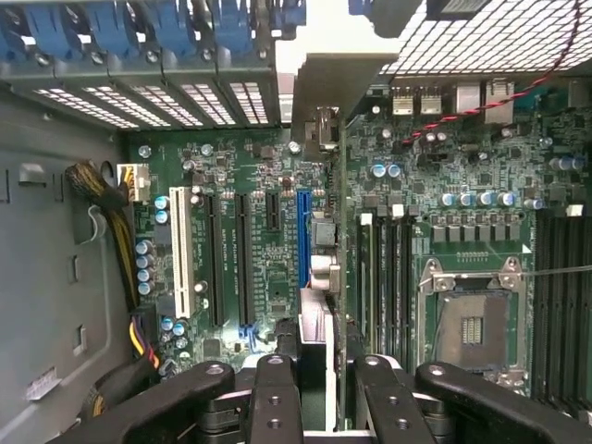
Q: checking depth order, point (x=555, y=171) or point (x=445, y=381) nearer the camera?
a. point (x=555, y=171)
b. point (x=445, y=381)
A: b.
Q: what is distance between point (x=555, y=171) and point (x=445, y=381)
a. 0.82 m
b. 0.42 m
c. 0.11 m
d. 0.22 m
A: d.
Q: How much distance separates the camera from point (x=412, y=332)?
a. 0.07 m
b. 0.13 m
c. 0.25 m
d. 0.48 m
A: c.
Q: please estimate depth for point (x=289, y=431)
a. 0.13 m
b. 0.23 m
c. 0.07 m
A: c.
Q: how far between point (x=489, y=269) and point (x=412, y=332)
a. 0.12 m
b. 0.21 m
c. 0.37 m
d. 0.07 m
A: d.
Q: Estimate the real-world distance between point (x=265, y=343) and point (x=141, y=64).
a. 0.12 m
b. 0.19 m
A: b.
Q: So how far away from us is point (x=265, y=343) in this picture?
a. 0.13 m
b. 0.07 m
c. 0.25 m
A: c.
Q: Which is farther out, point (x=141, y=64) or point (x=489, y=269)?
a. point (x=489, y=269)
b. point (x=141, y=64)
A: a.
